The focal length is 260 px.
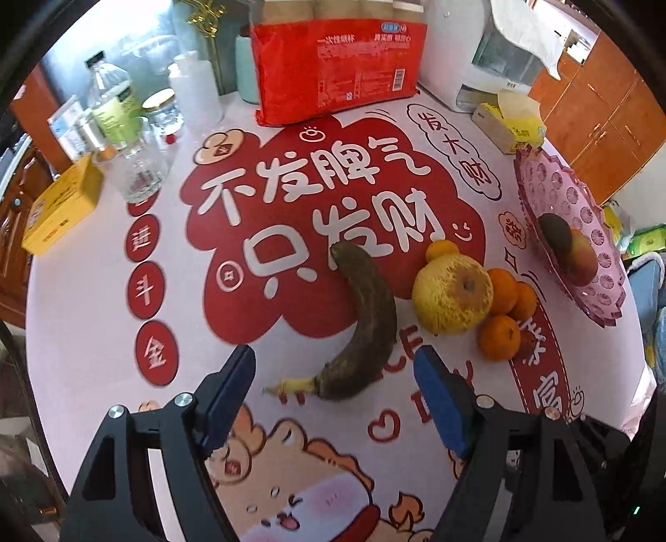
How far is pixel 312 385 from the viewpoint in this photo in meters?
0.183

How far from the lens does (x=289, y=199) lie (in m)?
0.259

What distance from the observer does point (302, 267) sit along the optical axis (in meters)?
0.234

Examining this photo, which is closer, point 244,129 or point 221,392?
point 221,392

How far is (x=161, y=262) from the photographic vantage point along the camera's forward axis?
0.738 feet

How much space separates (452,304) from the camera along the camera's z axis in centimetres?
17.3

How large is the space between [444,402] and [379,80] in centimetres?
40.4

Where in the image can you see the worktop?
(83, 292)

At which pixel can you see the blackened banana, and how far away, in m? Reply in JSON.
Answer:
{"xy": [366, 325], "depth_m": 0.191}

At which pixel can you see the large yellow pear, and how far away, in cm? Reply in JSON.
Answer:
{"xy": [451, 292], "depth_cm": 17.4}

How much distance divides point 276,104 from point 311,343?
28.5 centimetres

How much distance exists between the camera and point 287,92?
0.248 meters

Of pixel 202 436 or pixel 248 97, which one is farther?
pixel 248 97

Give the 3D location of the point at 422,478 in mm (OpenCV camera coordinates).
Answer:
(84, 178, 173)

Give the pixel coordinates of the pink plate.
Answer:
(603, 292)

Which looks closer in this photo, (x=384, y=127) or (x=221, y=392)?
(x=221, y=392)

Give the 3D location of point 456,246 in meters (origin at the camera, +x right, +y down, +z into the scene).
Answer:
(0.120, -0.035, 0.224)

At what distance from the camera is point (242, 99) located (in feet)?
1.080

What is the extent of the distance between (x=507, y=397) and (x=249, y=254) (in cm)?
30.2

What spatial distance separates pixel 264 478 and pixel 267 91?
41.0cm

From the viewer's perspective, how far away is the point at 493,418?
0.061 meters
